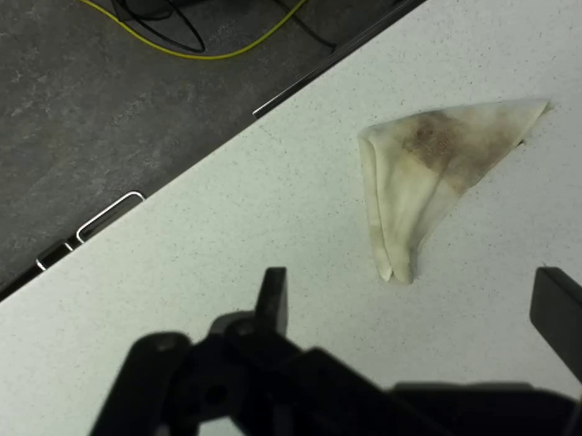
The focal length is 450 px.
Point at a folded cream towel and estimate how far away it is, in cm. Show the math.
Location: (431, 168)
Opposite edges: (381, 123), (467, 191)
Span in the image = √((467 − 381)² + (191 − 123)²) = 110 px
Real span ≈ 13.0 cm
Distance from the camera = focal length × real span ÷ span in the image = 450 × 13.0 ÷ 110 = 53.2 cm
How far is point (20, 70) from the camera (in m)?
1.294
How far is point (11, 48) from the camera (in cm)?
127.5
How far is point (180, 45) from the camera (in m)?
1.326
